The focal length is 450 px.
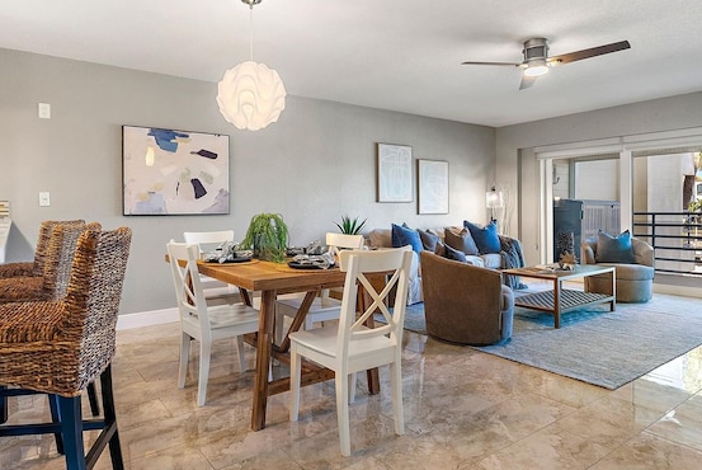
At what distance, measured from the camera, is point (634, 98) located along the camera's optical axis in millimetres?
5628

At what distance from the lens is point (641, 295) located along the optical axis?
5170 mm

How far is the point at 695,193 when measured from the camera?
18.8 ft

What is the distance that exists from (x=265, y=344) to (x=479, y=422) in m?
1.15

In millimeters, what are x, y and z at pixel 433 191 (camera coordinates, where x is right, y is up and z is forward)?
(1211, 648, 6695)

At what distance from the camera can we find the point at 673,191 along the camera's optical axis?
19.4 ft

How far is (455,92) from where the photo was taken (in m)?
5.20

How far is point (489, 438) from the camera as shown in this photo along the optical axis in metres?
2.16

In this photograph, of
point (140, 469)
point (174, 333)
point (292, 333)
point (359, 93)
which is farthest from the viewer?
point (359, 93)

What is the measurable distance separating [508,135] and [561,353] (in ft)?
15.8

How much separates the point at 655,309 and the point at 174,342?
4.81m

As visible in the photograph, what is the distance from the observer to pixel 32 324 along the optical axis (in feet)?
4.00

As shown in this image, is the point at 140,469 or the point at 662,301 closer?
the point at 140,469

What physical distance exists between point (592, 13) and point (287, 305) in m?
2.87

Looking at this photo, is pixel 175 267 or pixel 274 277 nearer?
pixel 274 277

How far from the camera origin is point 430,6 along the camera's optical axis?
9.78ft

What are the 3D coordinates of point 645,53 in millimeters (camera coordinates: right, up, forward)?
(2561, 1577, 3988)

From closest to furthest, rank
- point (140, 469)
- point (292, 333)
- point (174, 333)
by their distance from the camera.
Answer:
point (140, 469) < point (292, 333) < point (174, 333)

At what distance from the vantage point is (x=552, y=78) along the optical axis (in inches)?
184

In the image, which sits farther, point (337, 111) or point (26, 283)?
point (337, 111)

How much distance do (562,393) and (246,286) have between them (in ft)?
6.46

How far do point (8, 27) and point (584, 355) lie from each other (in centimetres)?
481

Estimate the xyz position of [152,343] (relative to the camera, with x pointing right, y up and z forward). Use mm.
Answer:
(-1622, -887, 3665)
